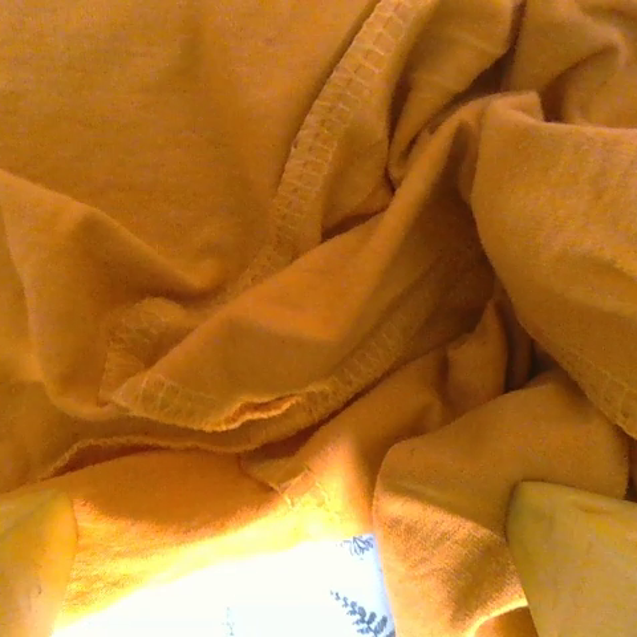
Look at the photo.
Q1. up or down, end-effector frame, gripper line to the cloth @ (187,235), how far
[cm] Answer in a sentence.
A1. The TCP, moving up or down in the tool frame to center on the cloth @ (187,235), needs to go 3.9 cm up.

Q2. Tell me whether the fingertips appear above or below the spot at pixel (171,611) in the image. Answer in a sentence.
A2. The fingertips appear above the spot at pixel (171,611) in the image.

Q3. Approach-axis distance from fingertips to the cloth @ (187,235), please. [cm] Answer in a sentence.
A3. The approach-axis offset between the TCP and the cloth @ (187,235) is 3.9 cm.

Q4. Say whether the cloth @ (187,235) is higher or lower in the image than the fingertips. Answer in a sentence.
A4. The cloth @ (187,235) is higher in the image.

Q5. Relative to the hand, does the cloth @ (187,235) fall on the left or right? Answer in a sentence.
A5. In this image, the cloth @ (187,235) sits on the gripper's left.

